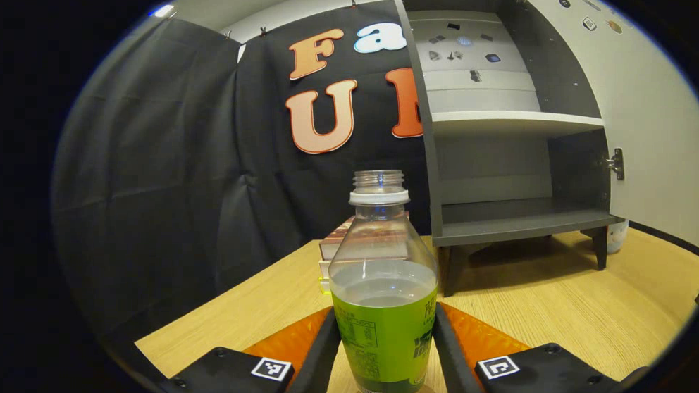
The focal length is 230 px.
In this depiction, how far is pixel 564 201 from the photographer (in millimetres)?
351

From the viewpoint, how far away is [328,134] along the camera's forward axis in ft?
2.656

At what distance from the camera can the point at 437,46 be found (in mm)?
519

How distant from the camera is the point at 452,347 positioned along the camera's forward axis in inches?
2.94

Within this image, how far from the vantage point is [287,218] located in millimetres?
957

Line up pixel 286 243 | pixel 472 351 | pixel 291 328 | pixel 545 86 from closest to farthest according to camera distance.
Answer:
pixel 472 351 → pixel 291 328 → pixel 545 86 → pixel 286 243

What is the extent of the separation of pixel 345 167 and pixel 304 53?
661 mm

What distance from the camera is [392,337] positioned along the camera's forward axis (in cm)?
9.2

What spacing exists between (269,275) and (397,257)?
546mm

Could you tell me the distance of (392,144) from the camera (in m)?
0.719

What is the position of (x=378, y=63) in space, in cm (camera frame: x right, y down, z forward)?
(8.4, -57.3, 71.2)

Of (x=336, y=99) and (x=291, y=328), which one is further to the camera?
(x=336, y=99)

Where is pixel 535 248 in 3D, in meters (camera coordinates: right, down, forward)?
(0.468, 0.148, 0.416)

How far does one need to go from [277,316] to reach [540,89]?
89.6 cm

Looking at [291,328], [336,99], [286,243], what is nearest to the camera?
[291,328]

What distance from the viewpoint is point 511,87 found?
44.9 centimetres

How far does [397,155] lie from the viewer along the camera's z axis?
71.6cm

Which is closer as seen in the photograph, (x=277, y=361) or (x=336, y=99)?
(x=277, y=361)

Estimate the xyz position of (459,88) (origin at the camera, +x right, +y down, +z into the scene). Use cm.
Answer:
(29.2, -35.3, 51.1)

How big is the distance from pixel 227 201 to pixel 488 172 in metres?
0.923

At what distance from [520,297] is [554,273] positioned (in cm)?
12.6

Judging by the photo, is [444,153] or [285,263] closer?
[444,153]

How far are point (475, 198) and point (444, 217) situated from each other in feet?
0.576
